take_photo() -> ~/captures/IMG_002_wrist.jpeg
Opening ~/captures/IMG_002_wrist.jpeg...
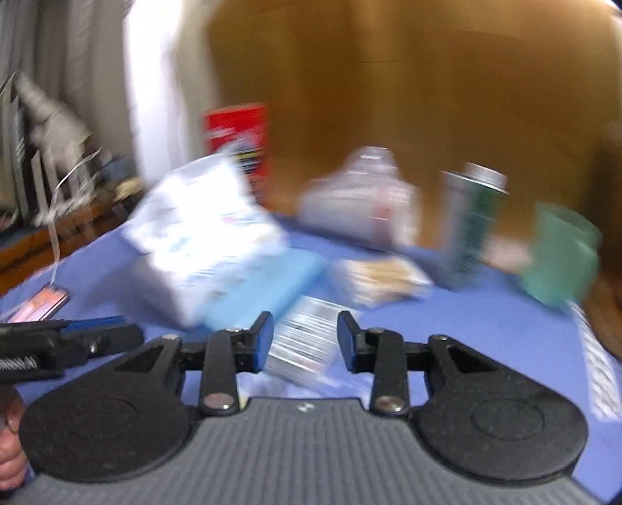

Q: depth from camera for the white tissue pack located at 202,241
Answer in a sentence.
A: The distance between the lens and the white tissue pack located at 202,241 is 259 mm.
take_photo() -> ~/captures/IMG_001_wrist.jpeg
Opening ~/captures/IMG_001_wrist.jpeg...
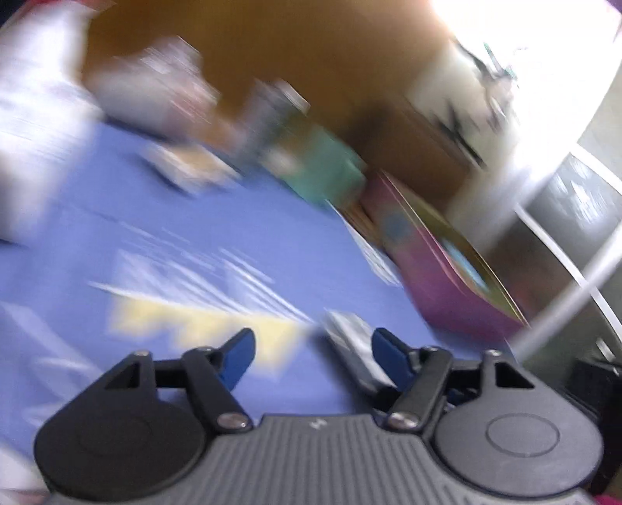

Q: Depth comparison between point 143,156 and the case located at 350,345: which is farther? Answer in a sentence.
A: Given point 143,156 and the case located at 350,345, the farther one from the lens is point 143,156.
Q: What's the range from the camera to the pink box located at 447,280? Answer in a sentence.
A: The camera depth at the pink box located at 447,280 is 329 mm.
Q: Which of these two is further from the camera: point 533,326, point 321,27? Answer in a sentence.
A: Out of point 533,326 and point 321,27, the one further from the camera is point 533,326.
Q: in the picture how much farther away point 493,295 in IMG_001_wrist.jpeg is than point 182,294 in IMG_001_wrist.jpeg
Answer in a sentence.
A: Point 493,295 in IMG_001_wrist.jpeg is farther from the camera than point 182,294 in IMG_001_wrist.jpeg by 376 mm.
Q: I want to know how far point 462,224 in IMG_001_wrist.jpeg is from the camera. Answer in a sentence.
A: The camera is separated from point 462,224 in IMG_001_wrist.jpeg by 754 mm.
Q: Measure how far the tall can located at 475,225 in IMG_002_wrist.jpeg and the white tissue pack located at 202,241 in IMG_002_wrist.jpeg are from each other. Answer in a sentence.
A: The tall can located at 475,225 in IMG_002_wrist.jpeg and the white tissue pack located at 202,241 in IMG_002_wrist.jpeg sit about 263 mm from each other.
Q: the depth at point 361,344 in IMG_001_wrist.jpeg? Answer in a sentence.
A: Judging by eye, point 361,344 in IMG_001_wrist.jpeg is 191 mm from the camera.
